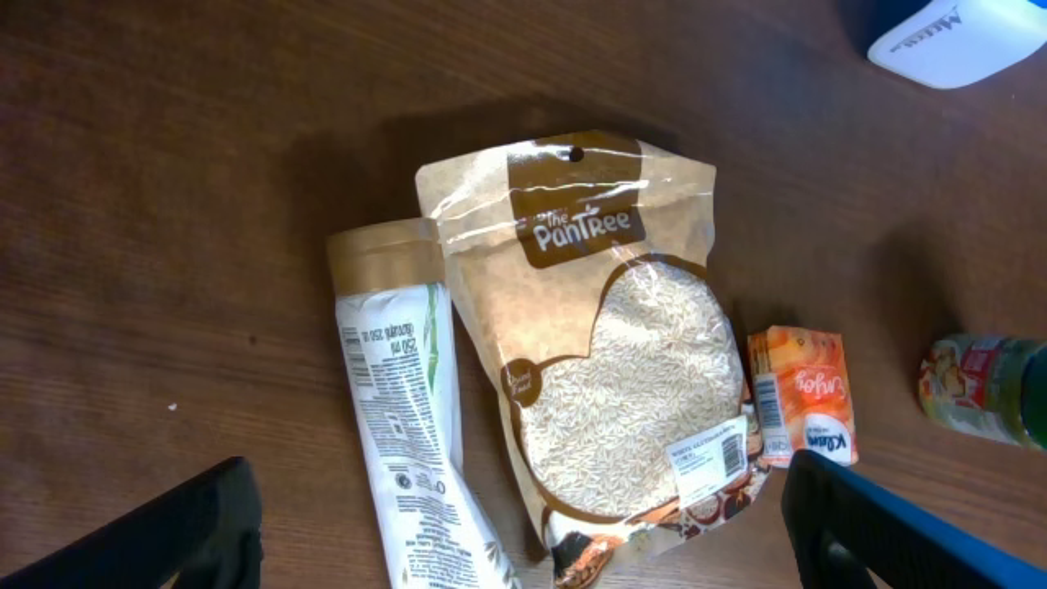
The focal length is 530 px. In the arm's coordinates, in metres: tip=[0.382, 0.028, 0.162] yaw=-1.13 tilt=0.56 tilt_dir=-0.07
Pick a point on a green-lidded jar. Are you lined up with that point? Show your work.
Green-lidded jar: pixel (984, 373)
Spot straight below the gripper: (430, 387)
Gap right in the image ≈ 0.341 m
Gap up in the image ≈ -0.004 m
Image right, in the arm's axes = (cos(yaw), sin(yaw)) = (cos(-1.13), sin(-1.13)) = (0.427, -0.904)
Image up, in the arm's axes = (-sin(yaw), cos(yaw)) = (0.904, 0.427)
Move = gap right * image right + gap up * image up = 0.341 * (0.427, -0.904) + (-0.004) * (0.904, 0.427) = (0.142, -0.310) m
Goal = tip + move = (0.382, 0.028) + (0.142, -0.310) = (0.524, -0.282) m
Length of the move = sqrt(0.142^2 + (-0.310)^2) = 0.341 m
Lined up (within 0.02 m)? 0.341 >= 0.02, so no
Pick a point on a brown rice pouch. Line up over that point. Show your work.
Brown rice pouch: pixel (573, 213)
Spot straight below the gripper: (430, 387)
Gap right in the image ≈ 0.075 m
Gap up in the image ≈ 0.081 m
Image right, in the arm's axes = (cos(yaw), sin(yaw)) = (cos(-1.13), sin(-1.13)) = (0.427, -0.904)
Image up, in the arm's axes = (-sin(yaw), cos(yaw)) = (0.904, 0.427)
Move = gap right * image right + gap up * image up = 0.075 * (0.427, -0.904) + 0.081 * (0.904, 0.427) = (0.105, -0.033) m
Goal = tip + move = (0.382, 0.028) + (0.105, -0.033) = (0.487, -0.005) m
Length of the move = sqrt(0.105^2 + (-0.033)^2) = 0.110 m
Lined up to begin with (within 0.02 m)? 0.110 >= 0.02, so no
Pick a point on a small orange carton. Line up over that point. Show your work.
Small orange carton: pixel (797, 367)
Spot straight below the gripper: (430, 387)
Gap right in the image ≈ 0.207 m
Gap up in the image ≈ 0.002 m
Image right, in the arm's axes = (cos(yaw), sin(yaw)) = (cos(-1.13), sin(-1.13)) = (0.427, -0.904)
Image up, in the arm's axes = (-sin(yaw), cos(yaw)) = (0.904, 0.427)
Move = gap right * image right + gap up * image up = 0.207 * (0.427, -0.904) + 0.002 * (0.904, 0.427) = (0.090, -0.186) m
Goal = tip + move = (0.382, 0.028) + (0.090, -0.186) = (0.472, -0.158) m
Length of the move = sqrt(0.090^2 + (-0.186)^2) = 0.207 m
Lined up to begin with (within 0.02 m)? 0.207 >= 0.02, so no
